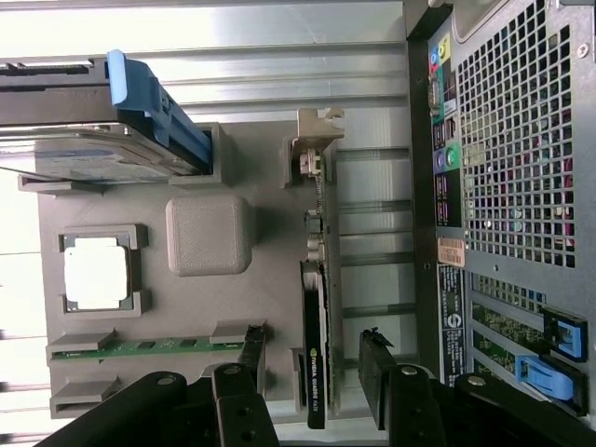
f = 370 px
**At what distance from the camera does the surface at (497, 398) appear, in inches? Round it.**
About 4 in

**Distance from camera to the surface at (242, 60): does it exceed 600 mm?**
No

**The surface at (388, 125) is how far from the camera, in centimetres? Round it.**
About 28 cm

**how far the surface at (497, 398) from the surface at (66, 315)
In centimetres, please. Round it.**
About 27 cm

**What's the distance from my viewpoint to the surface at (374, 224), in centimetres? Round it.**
About 28 cm

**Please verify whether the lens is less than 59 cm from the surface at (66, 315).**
Yes

